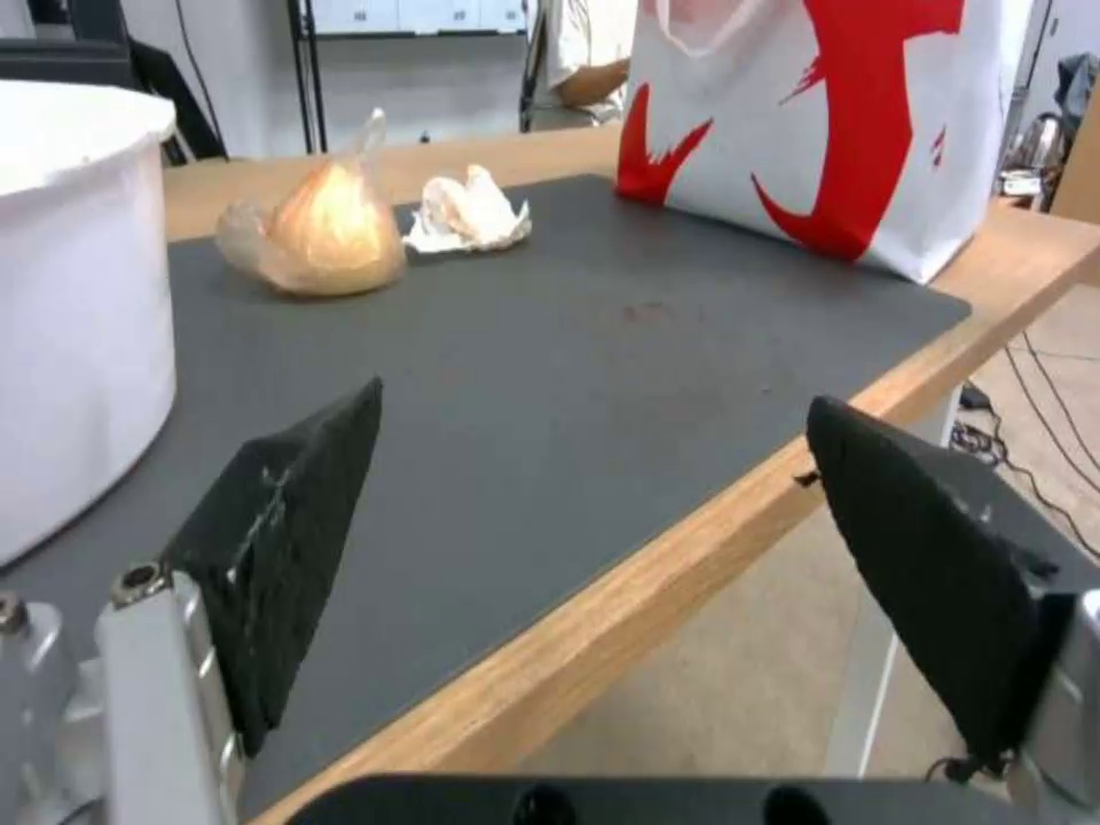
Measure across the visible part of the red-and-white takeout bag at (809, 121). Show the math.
Real size ~ 29.8 cm
Edges: (628, 99), (999, 145)
Size in pixels = sqrt((999 - 628)**2 + (145 - 99)**2) = 374 px
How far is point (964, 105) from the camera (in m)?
0.379
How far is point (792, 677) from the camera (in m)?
1.120
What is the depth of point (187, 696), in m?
0.061
